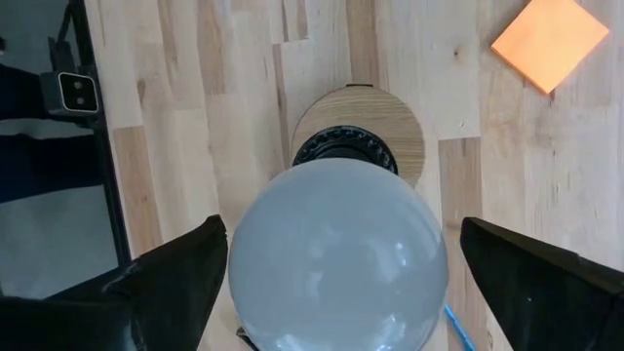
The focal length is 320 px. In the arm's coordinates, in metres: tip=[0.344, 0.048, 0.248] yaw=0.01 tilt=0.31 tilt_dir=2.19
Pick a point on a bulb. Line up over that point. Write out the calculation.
Bulb: at (336, 258)
Spot straight below the gripper: (349, 230)
Gap right in the picture ≈ -0.001 m
Gap up in the picture ≈ 0.000 m
Picture right, in the arm's axes = (cos(yaw), sin(yaw)) = (cos(0.01), sin(0.01)) = (1.000, 0.010)
Picture up, in the arm's axes = (-sin(yaw), cos(yaw)) = (-0.010, 1.000)
Move = gap right * picture right + gap up * picture up = -0.001 * (1.000, 0.010) + 0.000 * (-0.010, 1.000) = (-0.001, 0.000) m
Target = tip + move = (0.344, 0.048) + (-0.001, 0.000) = (0.343, 0.048) m
Length of the move = sqrt((-0.001)^2 + 0.000^2) = 0.001 m
Already lined up (within 0.02 m)? 0.001 < 0.02, so yes
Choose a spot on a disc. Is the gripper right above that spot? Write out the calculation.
Disc: at (399, 123)
Spot straight below the gripper: (349, 230)
Gap right in the picture ≈ 0.031 m
Gap up in the picture ≈ 0.050 m
Picture right, in the arm's axes = (cos(yaw), sin(yaw)) = (cos(0.01), sin(0.01)) = (1.000, 0.010)
Picture up, in the arm's axes = (-sin(yaw), cos(yaw)) = (-0.010, 1.000)
Move = gap right * picture right + gap up * picture up = 0.031 * (1.000, 0.010) + 0.050 * (-0.010, 1.000) = (0.030, 0.050) m
Target = tip + move = (0.344, 0.048) + (0.030, 0.050) = (0.374, 0.098) m
Length of the move = sqrt(0.030^2 + 0.050^2) = 0.058 m
Lined up (within 0.02 m)? 0.058 >= 0.02, so no
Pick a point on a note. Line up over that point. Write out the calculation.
Note: at (551, 39)
Spot straight below the gripper: (349, 230)
Gap right in the picture ≈ 0.175 m
Gap up in the picture ≈ 0.133 m
Picture right, in the arm's axes = (cos(yaw), sin(yaw)) = (cos(0.01), sin(0.01)) = (1.000, 0.010)
Picture up, in the arm's axes = (-sin(yaw), cos(yaw)) = (-0.010, 1.000)
Move = gap right * picture right + gap up * picture up = 0.175 * (1.000, 0.010) + 0.133 * (-0.010, 1.000) = (0.174, 0.135) m
Target = tip + move = (0.344, 0.048) + (0.174, 0.135) = (0.518, 0.183) m
Length of the move = sqrt(0.174^2 + 0.135^2) = 0.220 m
Already lined up (within 0.02 m)? 0.220 >= 0.02, so no
